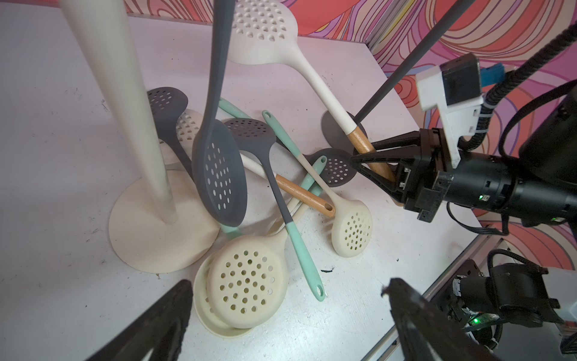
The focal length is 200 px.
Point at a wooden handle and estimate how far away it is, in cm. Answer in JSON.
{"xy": [313, 201], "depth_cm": 34.7}
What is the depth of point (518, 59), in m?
0.510
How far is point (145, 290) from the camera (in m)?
0.252
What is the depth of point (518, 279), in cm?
35.3
